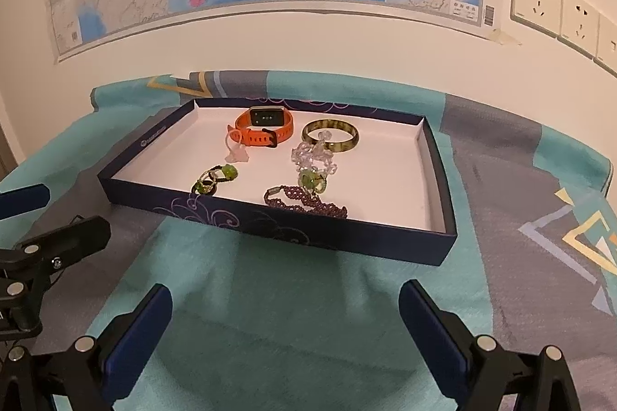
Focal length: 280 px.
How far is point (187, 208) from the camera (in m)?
0.203
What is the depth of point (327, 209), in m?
0.211
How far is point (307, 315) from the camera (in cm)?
15.2
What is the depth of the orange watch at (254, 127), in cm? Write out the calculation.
Real size ~ 7.2 cm
Opposite edges: (227, 127), (293, 127)
Apparent size = 293 - 227 = 66 px
Distance = focal length * real size / apparent size = 280 * 7.2 / 66 = 30.5 cm
